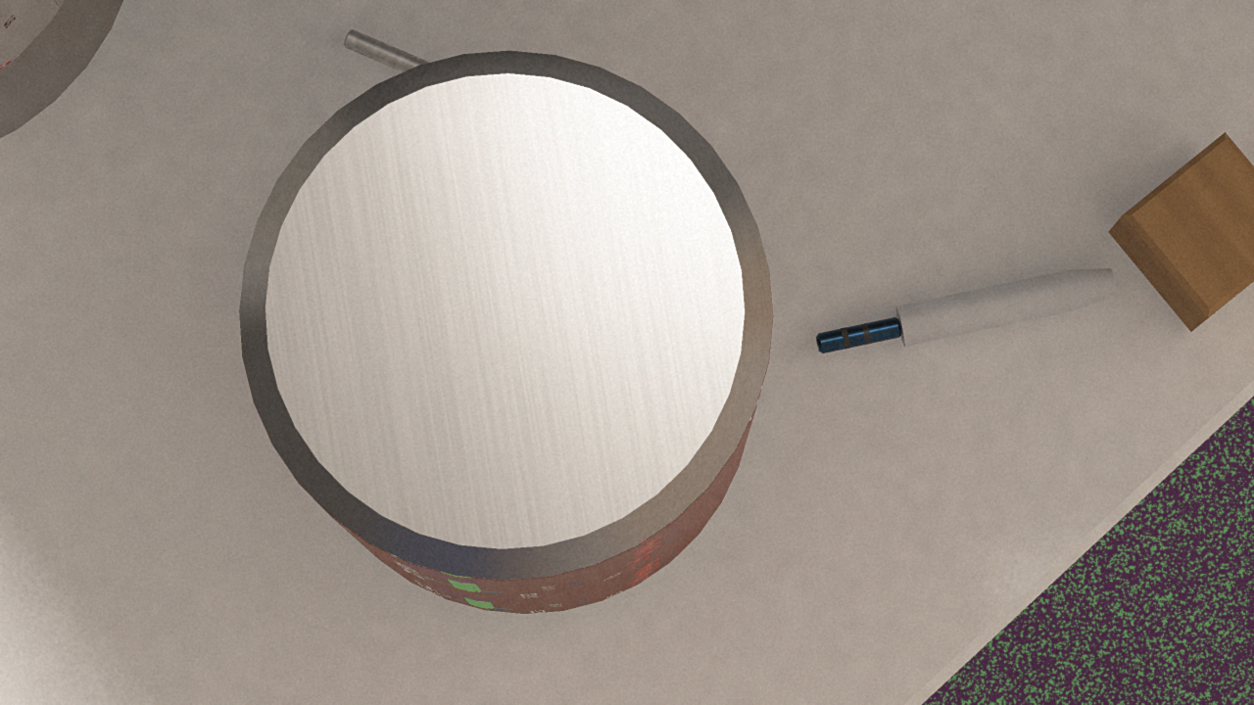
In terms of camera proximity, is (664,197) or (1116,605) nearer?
(664,197)

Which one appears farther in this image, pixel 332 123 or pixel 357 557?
pixel 357 557

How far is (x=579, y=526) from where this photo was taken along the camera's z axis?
1.763 feet

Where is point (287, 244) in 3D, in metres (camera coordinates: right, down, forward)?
(-0.047, -0.015, 0.542)

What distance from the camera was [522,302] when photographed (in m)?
0.541

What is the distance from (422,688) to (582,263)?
4.97 inches

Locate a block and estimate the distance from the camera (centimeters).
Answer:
[1196, 232], 63.1 centimeters

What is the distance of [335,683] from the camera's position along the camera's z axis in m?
0.645

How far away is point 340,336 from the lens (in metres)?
0.540

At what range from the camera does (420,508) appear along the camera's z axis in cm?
53.8

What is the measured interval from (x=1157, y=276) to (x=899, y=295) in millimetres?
43

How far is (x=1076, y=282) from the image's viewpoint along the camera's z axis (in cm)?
64.5

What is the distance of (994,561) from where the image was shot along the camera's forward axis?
0.647m

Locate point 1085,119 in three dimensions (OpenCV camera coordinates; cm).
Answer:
(7.6, -3.9, 65.5)

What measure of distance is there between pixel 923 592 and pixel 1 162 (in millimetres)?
169

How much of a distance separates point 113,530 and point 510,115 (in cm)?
13.9

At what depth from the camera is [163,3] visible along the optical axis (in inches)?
25.89

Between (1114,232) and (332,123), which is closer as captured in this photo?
(332,123)
